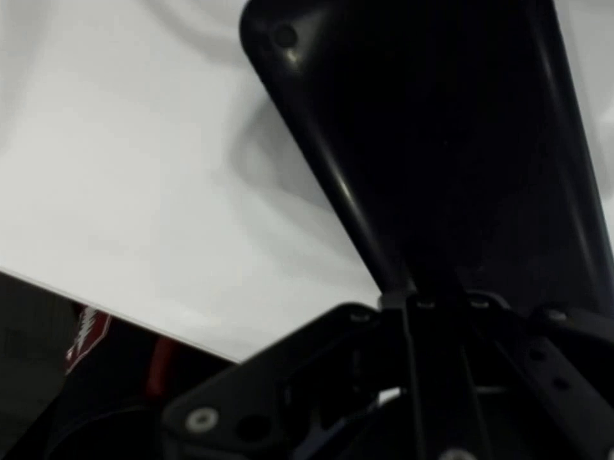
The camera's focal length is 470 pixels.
Looking at this photo, what's the depth of the point at (x=361, y=243) in centimeters? Tell me briefly.
Roughly 16.2 cm from the viewpoint.

Which one is farther, camera-wise: the point at (x=531, y=128) or the point at (x=77, y=273)? Tell me briefly.
The point at (x=77, y=273), by depth.

Distance of the point at (x=86, y=372) from the lens in centimeters? Tell me briefly.
The depth is 33.0 cm.

what depth is the point at (x=177, y=43) at
I need it in centimeters. Tell me briefly.
The point at (x=177, y=43) sits about 14.9 cm away.

